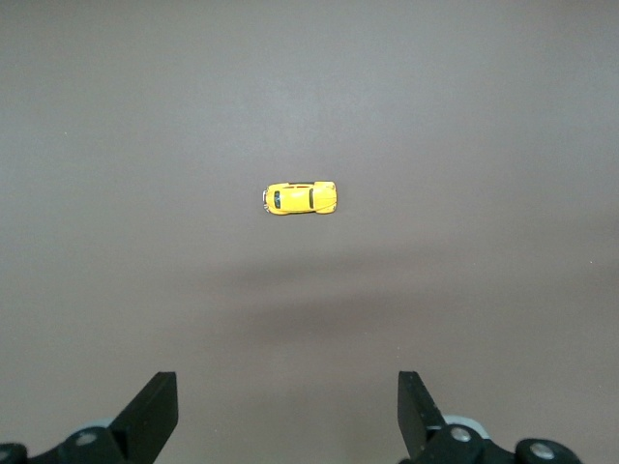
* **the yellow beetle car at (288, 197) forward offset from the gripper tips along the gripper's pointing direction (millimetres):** 394
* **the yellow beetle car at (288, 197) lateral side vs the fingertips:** left
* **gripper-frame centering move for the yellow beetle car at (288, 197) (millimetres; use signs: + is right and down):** (-25, -84)
